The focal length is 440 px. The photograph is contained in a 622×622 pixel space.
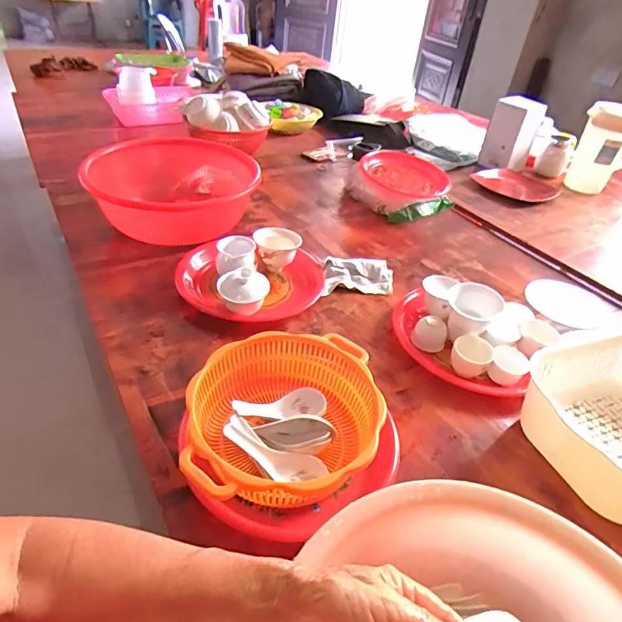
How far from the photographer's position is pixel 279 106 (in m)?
1.548

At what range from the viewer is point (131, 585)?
0.938ft

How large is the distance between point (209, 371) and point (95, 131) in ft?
4.176

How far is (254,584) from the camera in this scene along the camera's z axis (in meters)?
0.295

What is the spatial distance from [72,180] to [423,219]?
863 mm

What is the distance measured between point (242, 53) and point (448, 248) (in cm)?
119.8

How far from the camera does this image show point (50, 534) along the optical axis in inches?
11.63

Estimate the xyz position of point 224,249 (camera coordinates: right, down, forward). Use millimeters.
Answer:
(-155, -109, 779)

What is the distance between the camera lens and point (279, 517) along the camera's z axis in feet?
1.579

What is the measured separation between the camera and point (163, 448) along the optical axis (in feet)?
1.735

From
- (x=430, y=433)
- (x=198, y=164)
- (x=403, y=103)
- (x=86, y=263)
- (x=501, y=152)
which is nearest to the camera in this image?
(x=430, y=433)

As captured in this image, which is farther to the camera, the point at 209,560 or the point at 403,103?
the point at 403,103

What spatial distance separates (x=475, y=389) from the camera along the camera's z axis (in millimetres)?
646

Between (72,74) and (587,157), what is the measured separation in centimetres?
224.2

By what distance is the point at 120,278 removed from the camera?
31.10 inches

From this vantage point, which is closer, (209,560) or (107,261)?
(209,560)

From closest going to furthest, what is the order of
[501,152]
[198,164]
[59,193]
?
[59,193]
[198,164]
[501,152]

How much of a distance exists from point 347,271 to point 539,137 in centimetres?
100.2

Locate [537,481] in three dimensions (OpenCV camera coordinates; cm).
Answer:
(27.5, 20.7, 54.3)

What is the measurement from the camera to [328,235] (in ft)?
3.302

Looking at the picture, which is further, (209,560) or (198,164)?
(198,164)

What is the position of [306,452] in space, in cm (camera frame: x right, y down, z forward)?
(-0.6, 15.9, 49.8)

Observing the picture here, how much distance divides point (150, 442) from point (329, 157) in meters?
1.064
